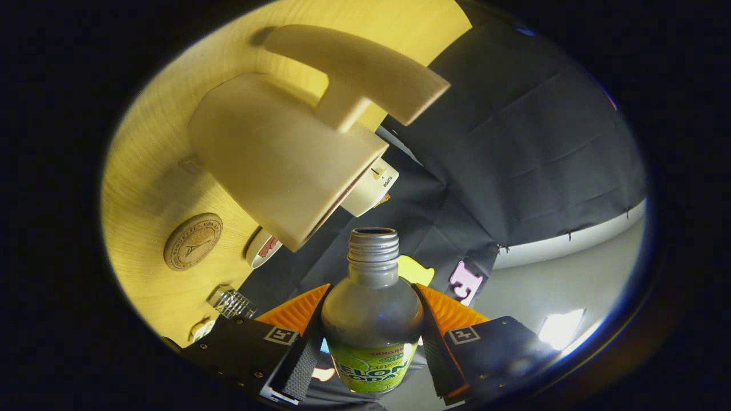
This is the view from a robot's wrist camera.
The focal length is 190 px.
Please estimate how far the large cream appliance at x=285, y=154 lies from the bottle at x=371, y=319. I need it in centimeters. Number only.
9.8
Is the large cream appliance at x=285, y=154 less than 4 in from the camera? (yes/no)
Yes.
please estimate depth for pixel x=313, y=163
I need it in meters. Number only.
0.061
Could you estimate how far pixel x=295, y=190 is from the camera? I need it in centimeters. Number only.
6.2
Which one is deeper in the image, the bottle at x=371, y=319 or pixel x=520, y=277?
pixel x=520, y=277
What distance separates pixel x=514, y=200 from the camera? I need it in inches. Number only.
39.6
